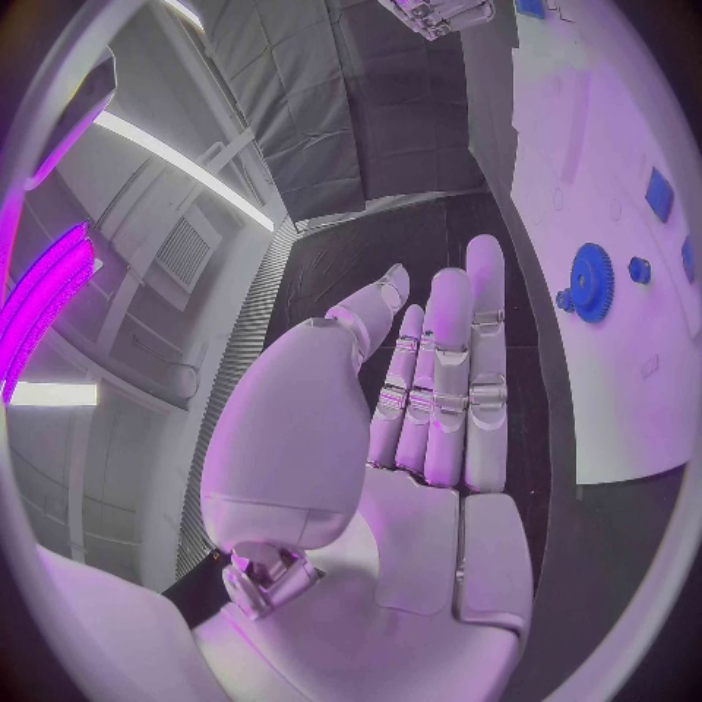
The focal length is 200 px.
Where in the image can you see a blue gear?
[590, 282]

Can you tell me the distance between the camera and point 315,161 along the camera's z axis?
0.93m

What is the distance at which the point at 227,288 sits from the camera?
5.386 ft

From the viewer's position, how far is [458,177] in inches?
35.20

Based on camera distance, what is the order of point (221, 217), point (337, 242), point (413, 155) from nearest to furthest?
point (413, 155), point (337, 242), point (221, 217)

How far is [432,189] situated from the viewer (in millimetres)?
992

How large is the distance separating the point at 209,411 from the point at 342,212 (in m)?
1.46

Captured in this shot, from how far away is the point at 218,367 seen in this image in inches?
52.04

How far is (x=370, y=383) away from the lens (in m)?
0.76

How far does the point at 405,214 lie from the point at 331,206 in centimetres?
48.9

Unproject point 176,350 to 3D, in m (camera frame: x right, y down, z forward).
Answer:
(-1.501, -0.019, 1.277)

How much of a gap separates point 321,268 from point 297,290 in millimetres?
173

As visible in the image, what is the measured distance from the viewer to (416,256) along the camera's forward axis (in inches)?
35.88

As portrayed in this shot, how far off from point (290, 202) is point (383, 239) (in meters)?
0.68

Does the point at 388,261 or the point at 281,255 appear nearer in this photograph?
the point at 388,261

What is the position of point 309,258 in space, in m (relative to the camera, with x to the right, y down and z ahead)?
(-0.295, -0.489, 1.211)

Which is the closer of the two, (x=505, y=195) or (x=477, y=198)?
(x=505, y=195)

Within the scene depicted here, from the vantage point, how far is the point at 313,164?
94.6 centimetres
